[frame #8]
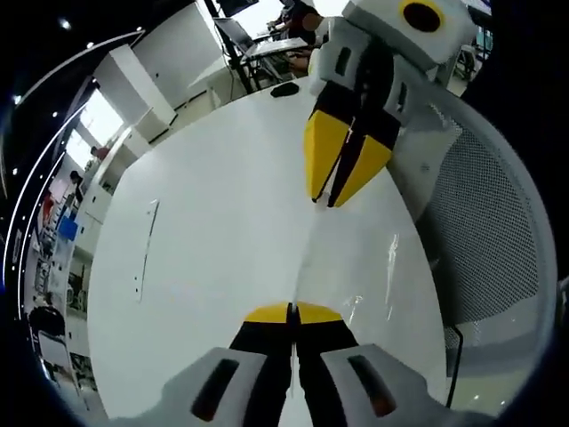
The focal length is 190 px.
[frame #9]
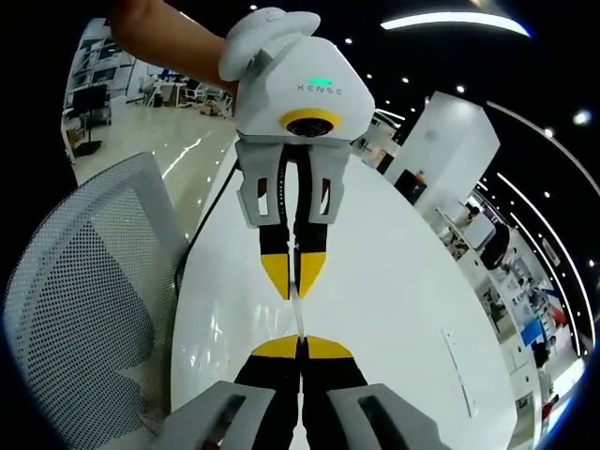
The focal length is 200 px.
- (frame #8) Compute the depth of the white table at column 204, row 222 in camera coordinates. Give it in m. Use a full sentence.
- The camera is separated from the white table at column 204, row 222 by 0.362 m.
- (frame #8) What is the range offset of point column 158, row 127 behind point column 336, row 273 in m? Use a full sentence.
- The depth gap between point column 336, row 273 and the farther point column 158, row 127 is 2.626 m.
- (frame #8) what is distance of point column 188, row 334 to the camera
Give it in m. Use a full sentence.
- The depth at point column 188, row 334 is 0.250 m.
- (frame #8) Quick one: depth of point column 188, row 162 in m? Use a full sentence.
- Point column 188, row 162 has a depth from the camera of 0.515 m.
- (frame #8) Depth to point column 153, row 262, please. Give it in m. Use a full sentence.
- Point column 153, row 262 is at a depth of 0.356 m.
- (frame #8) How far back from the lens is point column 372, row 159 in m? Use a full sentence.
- The photo places point column 372, row 159 at a depth of 0.106 m.
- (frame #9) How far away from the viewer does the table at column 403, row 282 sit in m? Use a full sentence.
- The table at column 403, row 282 sits 0.470 m from the camera.
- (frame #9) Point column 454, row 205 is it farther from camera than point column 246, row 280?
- yes
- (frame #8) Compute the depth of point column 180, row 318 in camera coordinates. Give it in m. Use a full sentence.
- Point column 180, row 318 lies at roughly 0.269 m from the camera.
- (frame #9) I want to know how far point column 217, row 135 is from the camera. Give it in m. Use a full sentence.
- The photo places point column 217, row 135 at a depth of 3.088 m.
